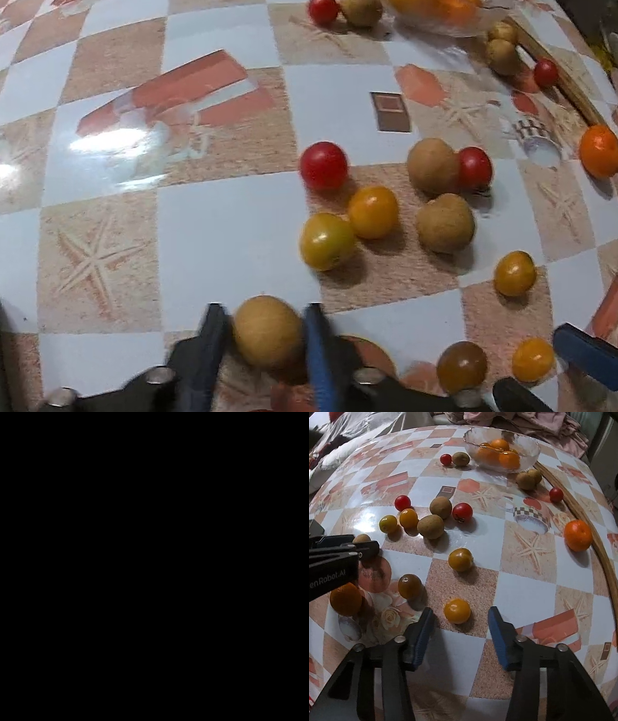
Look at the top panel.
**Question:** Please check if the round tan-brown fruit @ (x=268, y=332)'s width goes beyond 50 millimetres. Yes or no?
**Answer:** no

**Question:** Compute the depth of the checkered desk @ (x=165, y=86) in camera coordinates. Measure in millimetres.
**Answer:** around 161 millimetres

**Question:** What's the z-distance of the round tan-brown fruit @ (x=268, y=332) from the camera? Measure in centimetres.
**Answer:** around 10.6 centimetres

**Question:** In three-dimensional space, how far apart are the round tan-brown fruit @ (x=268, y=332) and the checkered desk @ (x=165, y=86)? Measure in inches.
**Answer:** around 5.3 inches

